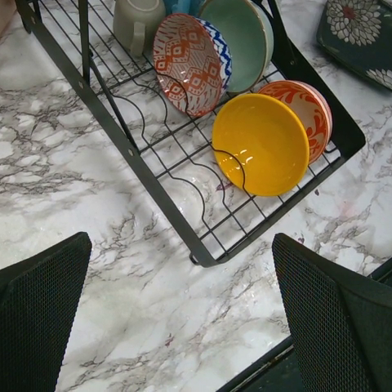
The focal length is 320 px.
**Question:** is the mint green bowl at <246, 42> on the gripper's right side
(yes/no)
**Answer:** yes

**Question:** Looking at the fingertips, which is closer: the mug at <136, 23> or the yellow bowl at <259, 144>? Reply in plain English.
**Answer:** Between the mug at <136, 23> and the yellow bowl at <259, 144>, the closer to the fingers is the yellow bowl.

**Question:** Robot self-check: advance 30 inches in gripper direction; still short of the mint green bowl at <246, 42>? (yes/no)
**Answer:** no

